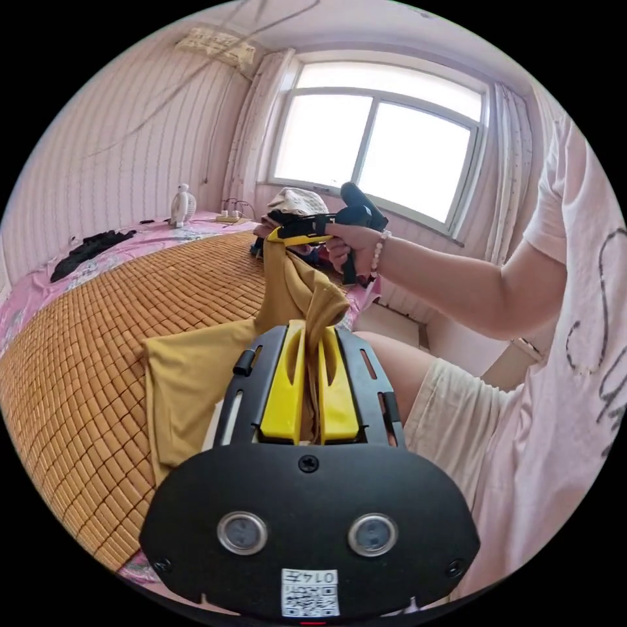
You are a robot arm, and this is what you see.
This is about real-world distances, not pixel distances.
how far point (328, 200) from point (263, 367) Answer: 2.08 m.
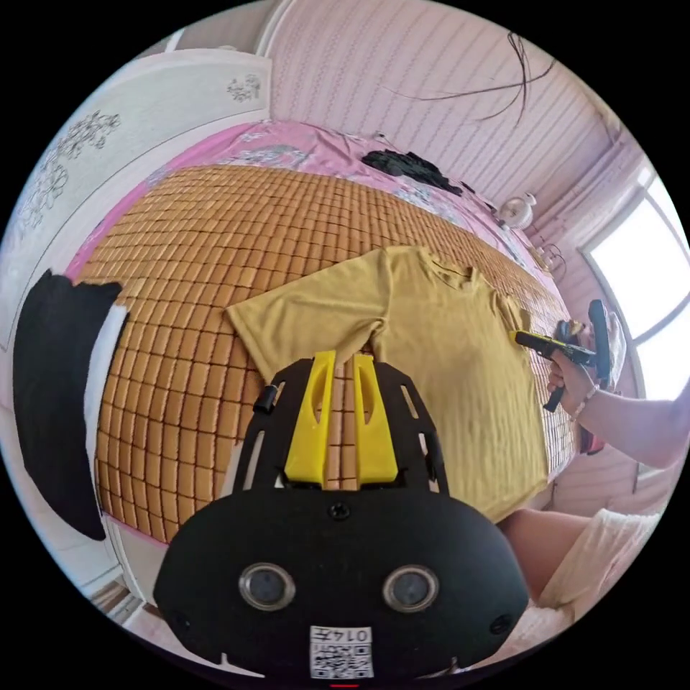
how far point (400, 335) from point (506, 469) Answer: 0.36 m.
